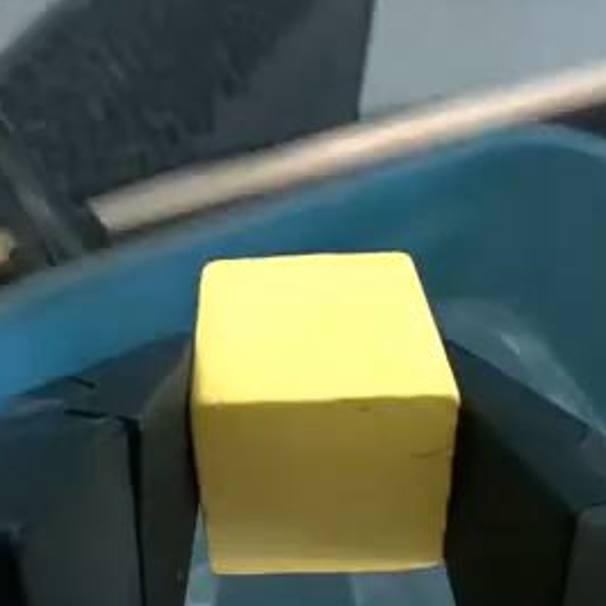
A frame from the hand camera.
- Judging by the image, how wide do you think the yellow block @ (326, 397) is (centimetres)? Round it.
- 3 centimetres
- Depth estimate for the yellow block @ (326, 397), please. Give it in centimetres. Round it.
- 8 centimetres
